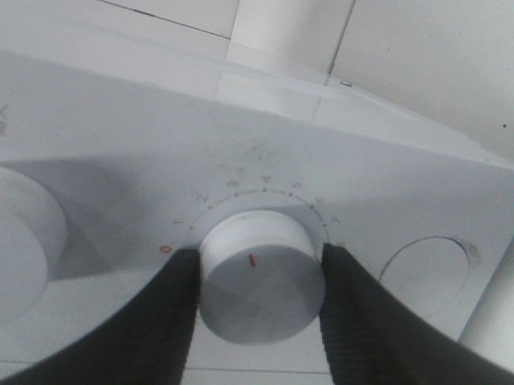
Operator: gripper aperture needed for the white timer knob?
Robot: Approx. 3.3 centimetres.
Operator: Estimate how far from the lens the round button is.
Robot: Approx. 14.4 centimetres.
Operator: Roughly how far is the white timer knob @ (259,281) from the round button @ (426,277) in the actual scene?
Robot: Approx. 7.0 centimetres.
